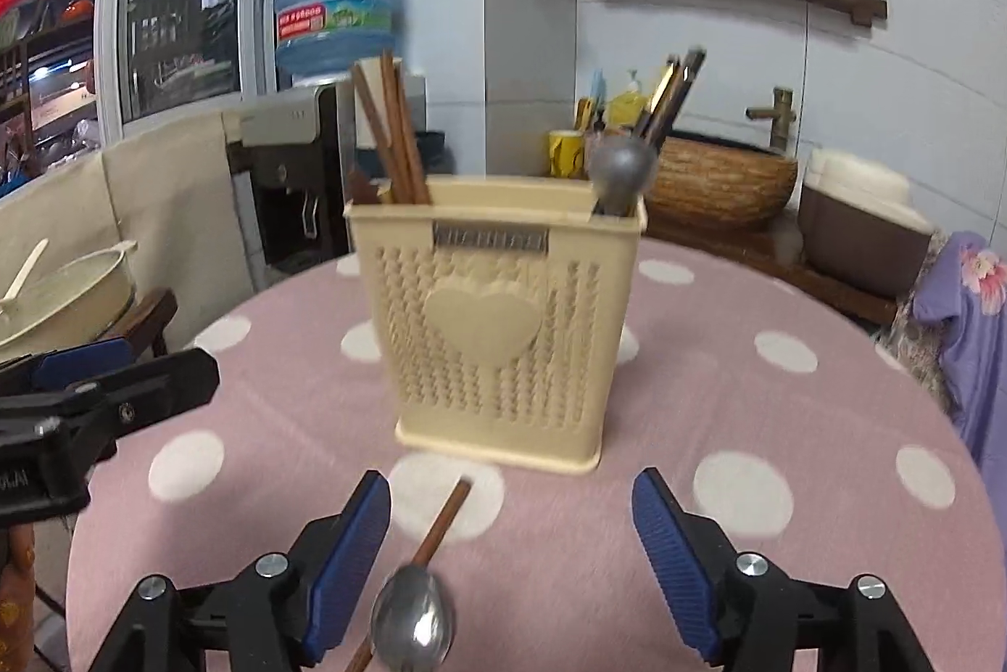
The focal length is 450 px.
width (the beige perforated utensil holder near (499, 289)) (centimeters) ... 12.9
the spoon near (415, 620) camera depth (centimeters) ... 17.2
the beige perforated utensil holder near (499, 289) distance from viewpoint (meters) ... 0.203
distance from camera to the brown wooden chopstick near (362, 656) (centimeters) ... 16.5
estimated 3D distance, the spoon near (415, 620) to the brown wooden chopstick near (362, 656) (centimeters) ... 3.3
